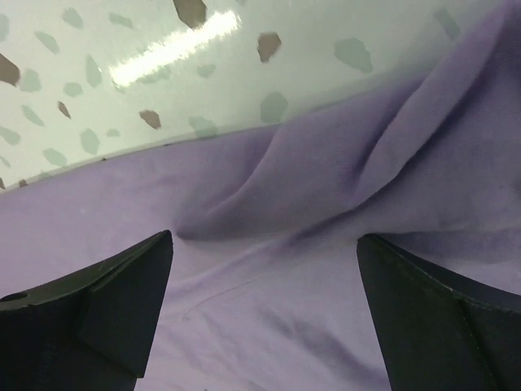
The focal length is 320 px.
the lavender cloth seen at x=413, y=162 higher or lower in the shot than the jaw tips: Higher
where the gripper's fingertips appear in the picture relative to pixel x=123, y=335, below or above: Above
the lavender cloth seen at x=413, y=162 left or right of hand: Right
